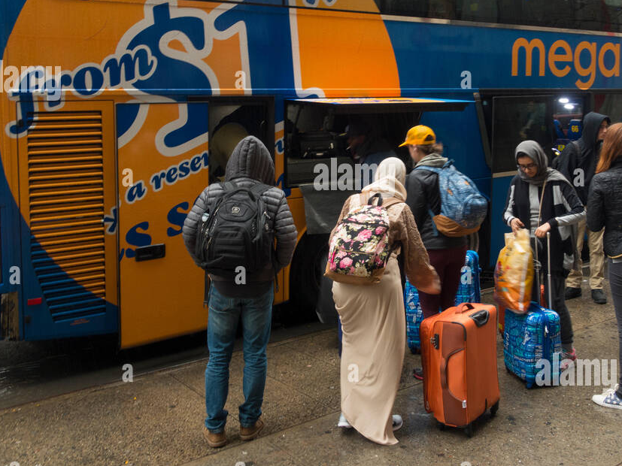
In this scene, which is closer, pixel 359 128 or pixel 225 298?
pixel 225 298

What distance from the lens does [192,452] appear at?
4.26 metres

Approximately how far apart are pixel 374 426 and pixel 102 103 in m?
3.10

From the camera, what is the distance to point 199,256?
13.2ft

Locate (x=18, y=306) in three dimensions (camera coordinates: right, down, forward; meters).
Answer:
(-2.13, 0.53, 5.21)

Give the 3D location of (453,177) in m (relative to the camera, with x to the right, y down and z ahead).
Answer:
(1.04, -0.40, 4.94)

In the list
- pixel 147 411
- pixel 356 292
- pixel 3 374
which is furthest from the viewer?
pixel 3 374

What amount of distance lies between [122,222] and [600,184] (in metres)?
3.52

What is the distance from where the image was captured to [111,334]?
6300mm

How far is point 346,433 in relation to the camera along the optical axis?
14.4 feet

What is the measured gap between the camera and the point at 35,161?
16.8 ft

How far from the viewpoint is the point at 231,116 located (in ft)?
19.4

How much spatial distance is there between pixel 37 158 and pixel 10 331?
1.29m

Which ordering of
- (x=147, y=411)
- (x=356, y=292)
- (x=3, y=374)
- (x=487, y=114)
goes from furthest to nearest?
(x=487, y=114), (x=3, y=374), (x=147, y=411), (x=356, y=292)

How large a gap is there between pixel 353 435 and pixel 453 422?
637 millimetres

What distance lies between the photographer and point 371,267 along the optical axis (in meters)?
3.91

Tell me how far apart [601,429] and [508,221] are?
164cm

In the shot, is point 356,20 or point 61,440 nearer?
point 61,440

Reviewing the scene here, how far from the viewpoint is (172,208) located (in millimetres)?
5676

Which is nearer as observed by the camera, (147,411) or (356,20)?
(147,411)

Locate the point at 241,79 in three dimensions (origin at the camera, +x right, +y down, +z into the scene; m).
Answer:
(-0.59, -1.30, 5.85)

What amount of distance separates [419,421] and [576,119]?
5.43 m

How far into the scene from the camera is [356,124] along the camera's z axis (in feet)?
21.1
